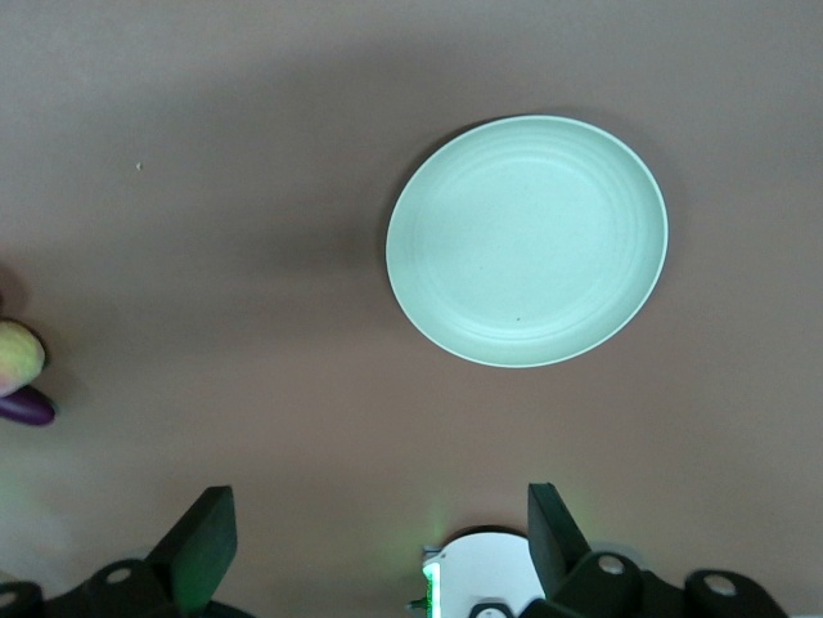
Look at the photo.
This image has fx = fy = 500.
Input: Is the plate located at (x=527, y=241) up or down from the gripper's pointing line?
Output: up
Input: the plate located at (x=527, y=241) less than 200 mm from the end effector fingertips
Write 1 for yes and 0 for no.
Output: 0
